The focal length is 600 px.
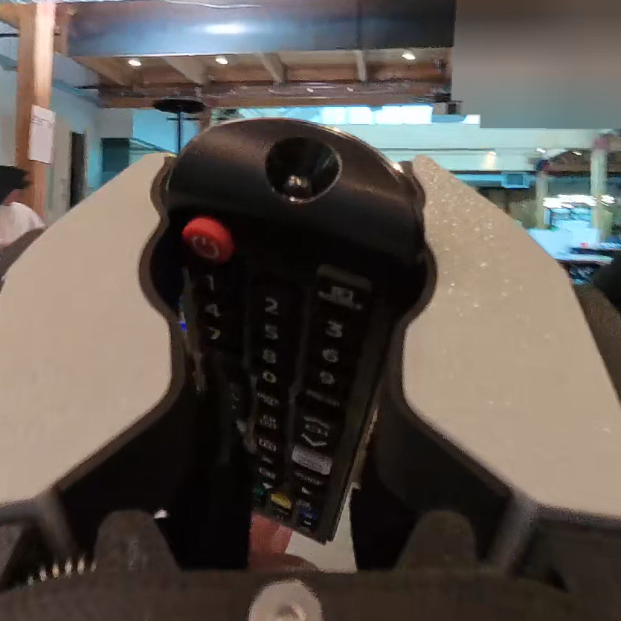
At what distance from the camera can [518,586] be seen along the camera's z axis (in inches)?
2.24

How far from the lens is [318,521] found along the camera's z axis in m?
0.16

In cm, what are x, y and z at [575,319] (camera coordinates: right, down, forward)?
(3.6, 0.0, 8.6)

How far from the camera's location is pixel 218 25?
173.62 inches

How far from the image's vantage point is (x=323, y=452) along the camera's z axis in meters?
0.14

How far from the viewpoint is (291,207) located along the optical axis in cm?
9.8

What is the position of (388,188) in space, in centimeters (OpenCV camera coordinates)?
(1.3, -2.1, 9.8)

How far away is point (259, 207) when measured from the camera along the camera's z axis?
99 millimetres

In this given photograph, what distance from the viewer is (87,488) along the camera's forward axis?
2.64 inches

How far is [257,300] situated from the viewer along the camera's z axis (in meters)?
0.11

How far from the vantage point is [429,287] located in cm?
9.1
